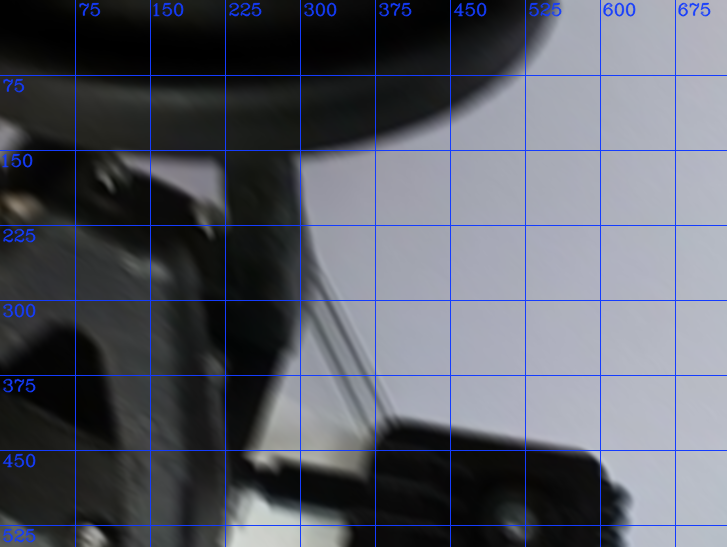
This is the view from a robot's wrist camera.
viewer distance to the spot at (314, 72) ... 64 millimeters
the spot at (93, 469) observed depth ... 104 millimeters
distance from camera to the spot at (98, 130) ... 63 millimeters
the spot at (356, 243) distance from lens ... 824 millimeters
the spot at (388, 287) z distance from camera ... 805 millimeters
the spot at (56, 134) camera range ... 65 millimeters
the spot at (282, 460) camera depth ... 152 millimeters
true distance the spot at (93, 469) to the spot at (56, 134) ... 58 millimeters
